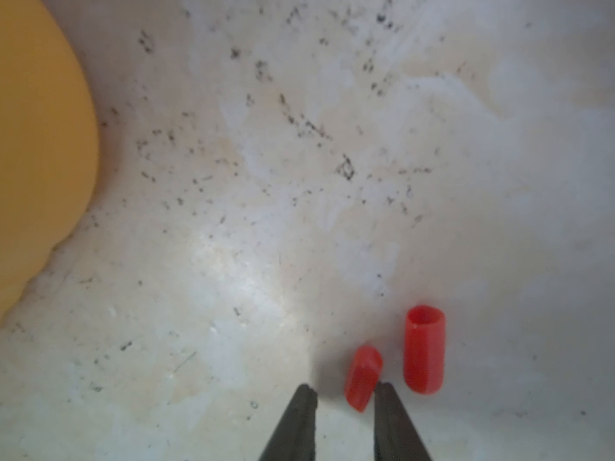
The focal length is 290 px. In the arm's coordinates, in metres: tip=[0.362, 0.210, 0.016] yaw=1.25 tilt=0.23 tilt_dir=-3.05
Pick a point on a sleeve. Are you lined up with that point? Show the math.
Sleeve: at (363, 376)
Spot straight below the gripper: (348, 386)
Error right in the image ≈ 0.004 m
Error up in the image ≈ 0.006 m
Image right, in the arm's axes = (cos(yaw), sin(yaw)) = (cos(1.25), sin(1.25)) = (0.315, 0.949)
Image up, in the arm's axes = (-sin(yaw), cos(yaw)) = (-0.949, 0.315)
Move = error right × image right + error up × image up = 0.004 × (0.315, 0.949) + 0.006 × (-0.949, 0.315) = (-0.004, 0.006) m
New position = tip + move = (0.362, 0.210) + (-0.004, 0.006) = (0.358, 0.216) m
Length of the move = √((-0.004)² + 0.006²) = 0.007 m
Lined up (within 0.02 m)? 0.007 < 0.02, so yes
